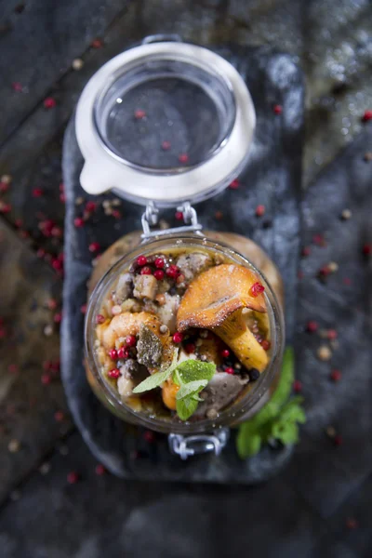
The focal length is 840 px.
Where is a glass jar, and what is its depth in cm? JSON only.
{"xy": [173, 182], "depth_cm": 42.5}
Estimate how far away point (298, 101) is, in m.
0.478
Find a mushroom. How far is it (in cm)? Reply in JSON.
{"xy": [225, 310], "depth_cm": 36.0}
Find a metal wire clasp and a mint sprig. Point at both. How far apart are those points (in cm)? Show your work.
Metal wire clasp: at (153, 220), depth ≈ 44.8 cm
Mint sprig: at (273, 416), depth ≈ 46.3 cm
Difference in the image plane ≈ 12.5 cm
Depth difference = 46.3 - 44.8 = 1.5 cm
Total distance = √(difference in the image plane² + depth difference²) = √(12.5² + 1.5²) = 12.6 cm
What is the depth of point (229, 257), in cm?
39.2
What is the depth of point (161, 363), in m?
0.368
